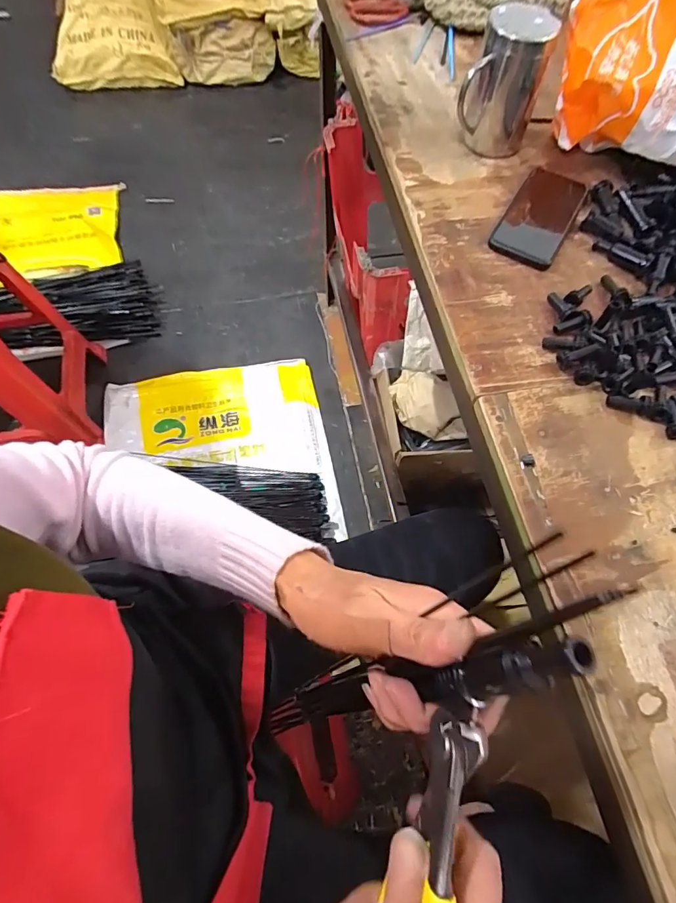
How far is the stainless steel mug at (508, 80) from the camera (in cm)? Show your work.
Endpoints: (528, 2), (476, 155)
True size ≈ 18.8 cm
Apparent size = √((528 - 476)² + (155 - 2)²) = 162 px
Focal length ≈ 450 px
Distance = focal length × true size / apparent size = 450 × 18.8 / 162 = 52.2 cm
